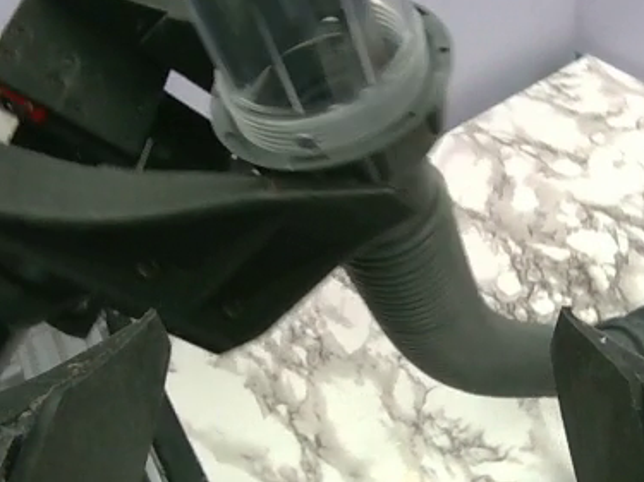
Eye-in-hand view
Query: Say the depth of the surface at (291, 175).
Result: 17.9 cm
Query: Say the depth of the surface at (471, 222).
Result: 76.0 cm
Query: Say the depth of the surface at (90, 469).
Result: 11.2 cm
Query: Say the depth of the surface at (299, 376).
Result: 67.7 cm
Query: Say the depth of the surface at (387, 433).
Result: 61.0 cm
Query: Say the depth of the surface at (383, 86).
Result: 16.5 cm
